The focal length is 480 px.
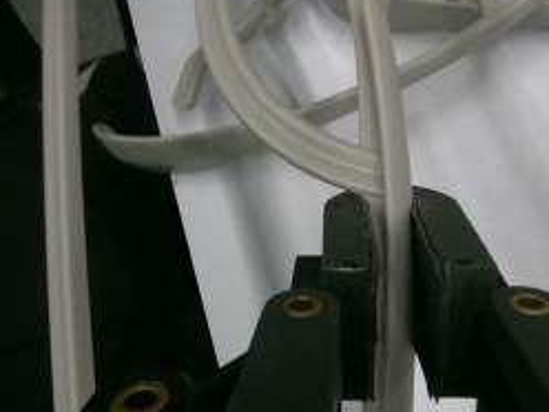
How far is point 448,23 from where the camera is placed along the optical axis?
195 millimetres

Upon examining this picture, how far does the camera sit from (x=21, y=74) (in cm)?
51.0

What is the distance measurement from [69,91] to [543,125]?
0.557ft

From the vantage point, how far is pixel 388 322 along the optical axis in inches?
3.37

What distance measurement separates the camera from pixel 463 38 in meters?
0.178

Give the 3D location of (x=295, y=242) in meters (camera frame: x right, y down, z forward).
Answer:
(0.009, 0.014, 0.189)

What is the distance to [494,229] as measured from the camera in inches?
6.87

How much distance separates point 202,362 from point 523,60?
180mm

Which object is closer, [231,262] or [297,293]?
[297,293]

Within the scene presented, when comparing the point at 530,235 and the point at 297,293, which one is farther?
the point at 530,235

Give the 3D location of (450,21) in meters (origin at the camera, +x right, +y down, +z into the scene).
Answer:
(0.074, -0.078, 0.194)

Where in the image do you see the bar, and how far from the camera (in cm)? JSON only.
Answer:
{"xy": [379, 100], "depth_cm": 9.4}

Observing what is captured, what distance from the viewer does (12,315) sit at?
224 mm

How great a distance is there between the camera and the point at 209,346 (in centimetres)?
18.9

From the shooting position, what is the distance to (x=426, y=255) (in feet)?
0.258

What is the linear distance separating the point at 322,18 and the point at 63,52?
123 millimetres

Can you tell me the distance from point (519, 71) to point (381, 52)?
5.01 inches

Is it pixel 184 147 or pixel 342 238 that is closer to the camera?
pixel 342 238
